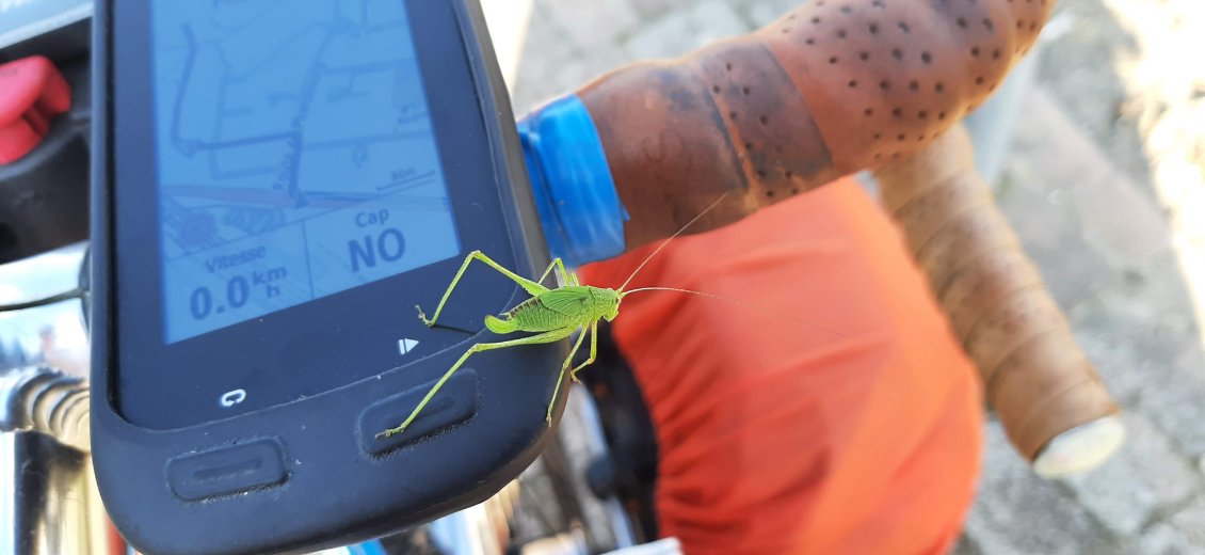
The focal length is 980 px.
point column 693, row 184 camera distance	14.4 centimeters
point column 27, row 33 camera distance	14.4 centimeters
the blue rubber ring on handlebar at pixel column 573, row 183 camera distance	14.8 centimeters
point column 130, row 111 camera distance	14.0 centimeters
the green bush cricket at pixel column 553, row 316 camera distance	13.5 centimeters
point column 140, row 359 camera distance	12.9 centimeters
